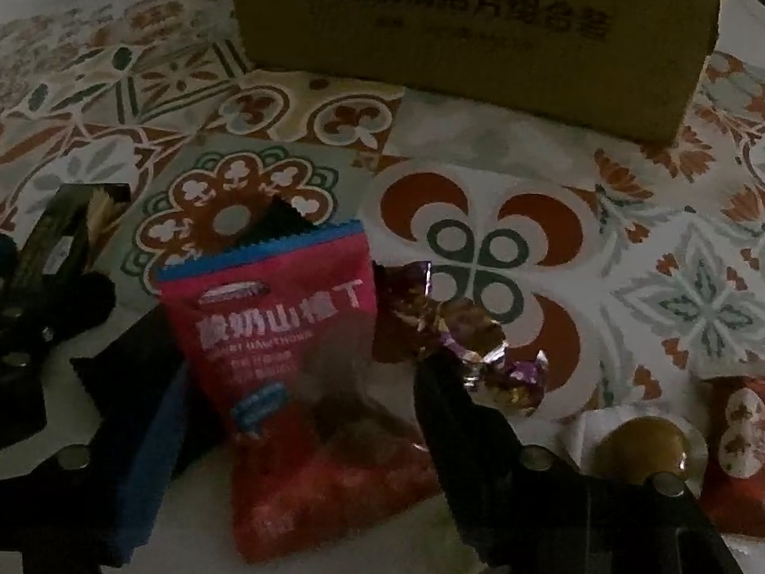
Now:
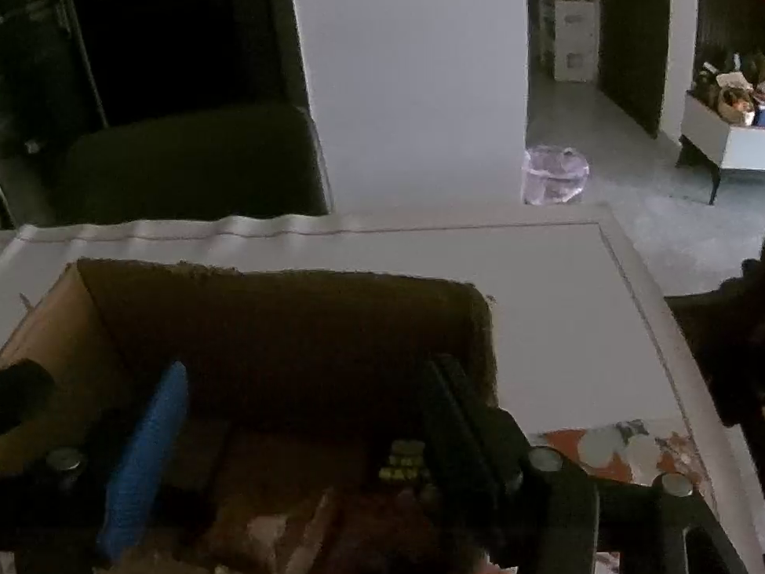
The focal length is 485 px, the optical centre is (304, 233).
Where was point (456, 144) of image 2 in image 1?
out of view
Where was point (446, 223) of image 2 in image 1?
out of view
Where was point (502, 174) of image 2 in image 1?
hidden
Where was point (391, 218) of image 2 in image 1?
out of view
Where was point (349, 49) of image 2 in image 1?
out of view
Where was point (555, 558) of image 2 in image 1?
on the gripper
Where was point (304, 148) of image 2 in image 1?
out of view
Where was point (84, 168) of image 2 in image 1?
out of view
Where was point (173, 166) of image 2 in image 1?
out of view
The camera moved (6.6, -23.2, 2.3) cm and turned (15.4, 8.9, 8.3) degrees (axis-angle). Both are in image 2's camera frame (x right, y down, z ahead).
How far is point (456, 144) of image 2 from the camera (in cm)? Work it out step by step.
Same point in image 1: out of view, so can't triangulate
Depth by eye: about 129.0 cm
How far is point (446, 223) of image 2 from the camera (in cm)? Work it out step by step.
Same point in image 1: out of view, so can't triangulate
Depth by eye: about 50.9 cm
